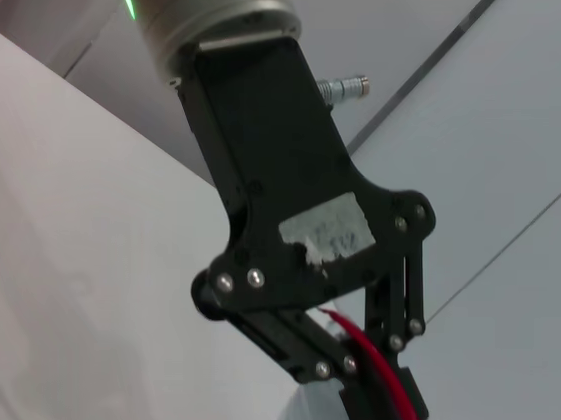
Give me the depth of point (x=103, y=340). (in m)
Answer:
0.415 m
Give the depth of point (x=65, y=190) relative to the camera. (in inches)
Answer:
20.4 in
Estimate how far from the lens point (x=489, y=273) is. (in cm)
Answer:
62.2 cm
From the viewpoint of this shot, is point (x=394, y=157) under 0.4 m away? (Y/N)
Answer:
N
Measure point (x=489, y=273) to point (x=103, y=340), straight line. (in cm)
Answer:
39.4 cm
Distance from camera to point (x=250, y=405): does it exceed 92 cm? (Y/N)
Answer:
N
